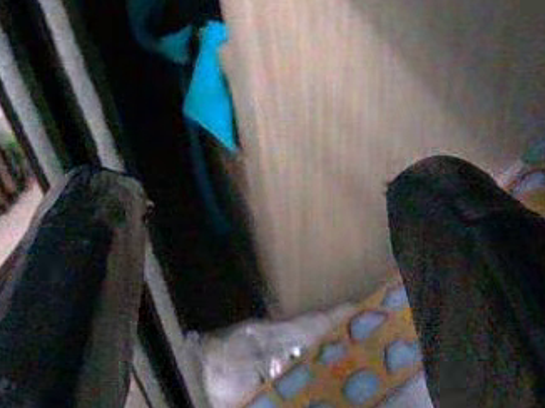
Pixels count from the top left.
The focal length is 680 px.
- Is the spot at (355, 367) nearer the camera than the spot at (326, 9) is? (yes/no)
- No
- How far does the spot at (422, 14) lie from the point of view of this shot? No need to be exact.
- Roughly 494 millimetres
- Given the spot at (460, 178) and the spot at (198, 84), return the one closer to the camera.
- The spot at (460, 178)
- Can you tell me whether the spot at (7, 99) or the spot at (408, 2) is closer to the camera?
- The spot at (7, 99)
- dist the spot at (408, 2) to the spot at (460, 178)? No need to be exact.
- Roughly 424 millimetres
